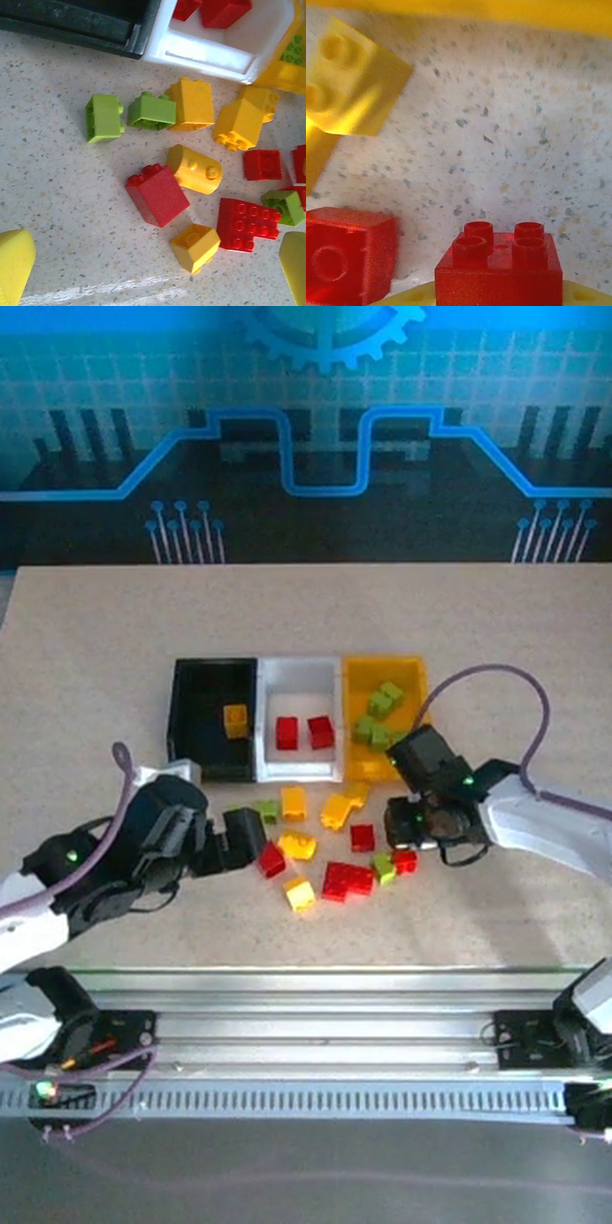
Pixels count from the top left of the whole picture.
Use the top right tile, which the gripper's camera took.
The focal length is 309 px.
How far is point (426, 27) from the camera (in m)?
0.116
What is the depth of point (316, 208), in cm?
11.8
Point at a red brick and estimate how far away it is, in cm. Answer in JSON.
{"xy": [499, 300], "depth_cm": 7.3}
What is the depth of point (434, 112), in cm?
11.9
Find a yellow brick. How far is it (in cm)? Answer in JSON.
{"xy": [353, 75], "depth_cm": 9.1}
